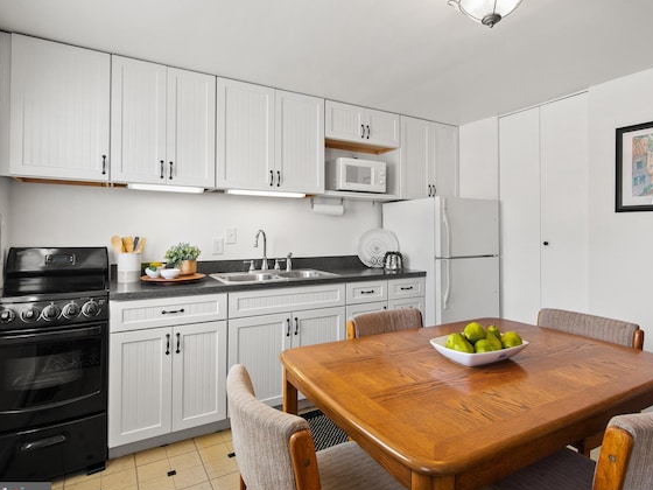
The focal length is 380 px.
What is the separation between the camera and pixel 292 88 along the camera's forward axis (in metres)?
2.82

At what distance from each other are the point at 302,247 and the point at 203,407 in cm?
149

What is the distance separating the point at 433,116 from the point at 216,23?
7.20ft

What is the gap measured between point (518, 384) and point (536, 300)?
240 centimetres

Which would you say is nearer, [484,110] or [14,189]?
[14,189]

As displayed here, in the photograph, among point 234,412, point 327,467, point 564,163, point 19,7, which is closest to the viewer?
point 234,412

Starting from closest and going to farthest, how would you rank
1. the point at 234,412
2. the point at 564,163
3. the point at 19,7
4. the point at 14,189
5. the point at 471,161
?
the point at 234,412, the point at 19,7, the point at 14,189, the point at 564,163, the point at 471,161

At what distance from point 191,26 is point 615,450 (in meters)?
2.39

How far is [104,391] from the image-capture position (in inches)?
81.9

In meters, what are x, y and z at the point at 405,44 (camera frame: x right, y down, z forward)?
(0.46, -1.16, 2.15)

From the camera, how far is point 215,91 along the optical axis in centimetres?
260

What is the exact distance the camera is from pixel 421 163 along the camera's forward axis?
3.55 m

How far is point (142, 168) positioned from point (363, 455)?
2.07 metres

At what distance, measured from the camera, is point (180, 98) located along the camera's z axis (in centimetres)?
248

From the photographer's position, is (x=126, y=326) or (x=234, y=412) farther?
(x=126, y=326)

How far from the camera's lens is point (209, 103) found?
2.58 m

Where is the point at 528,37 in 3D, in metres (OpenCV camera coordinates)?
(1.13, -1.15, 2.04)

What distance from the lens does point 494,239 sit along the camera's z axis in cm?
341

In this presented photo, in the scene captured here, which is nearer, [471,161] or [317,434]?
[317,434]

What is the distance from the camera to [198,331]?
2.31 meters

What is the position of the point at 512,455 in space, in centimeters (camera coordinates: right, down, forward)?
(43, 49, 89)

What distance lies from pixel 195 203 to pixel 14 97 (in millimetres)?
1184

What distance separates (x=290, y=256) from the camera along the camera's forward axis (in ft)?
10.7
